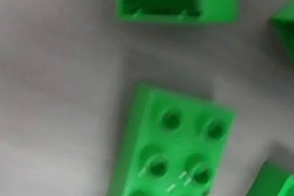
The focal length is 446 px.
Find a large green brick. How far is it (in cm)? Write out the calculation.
Position in the image: (165, 177)
Opposite edges: (115, 169), (210, 193)
Apparent size = sqrt((210 - 115)^2 + (193 - 169)^2) = 98 px
Physical size ≈ 3.5 cm
Depth = focal length * physical size / apparent size = 446 * 3.5 / 98 = 15.9 cm
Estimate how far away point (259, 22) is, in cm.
17.0
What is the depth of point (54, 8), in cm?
14.5
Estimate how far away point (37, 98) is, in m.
0.149
